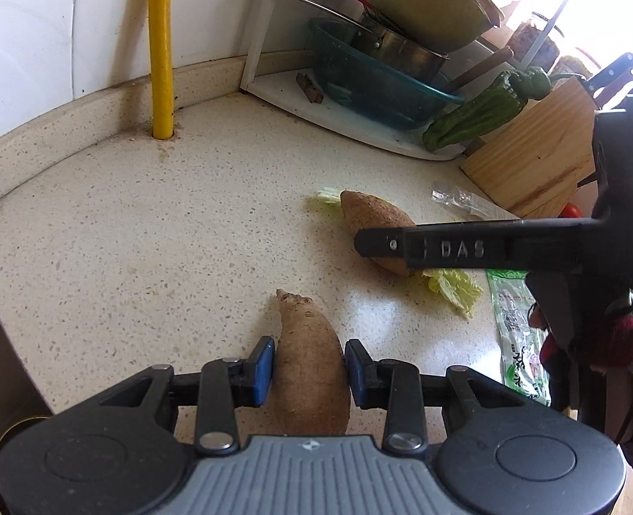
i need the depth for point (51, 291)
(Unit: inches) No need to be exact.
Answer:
5 in
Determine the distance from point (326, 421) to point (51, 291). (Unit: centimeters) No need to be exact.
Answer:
16 cm
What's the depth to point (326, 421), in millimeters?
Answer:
111 mm
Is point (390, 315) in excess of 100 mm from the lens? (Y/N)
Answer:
Y
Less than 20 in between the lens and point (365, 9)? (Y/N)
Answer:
Y
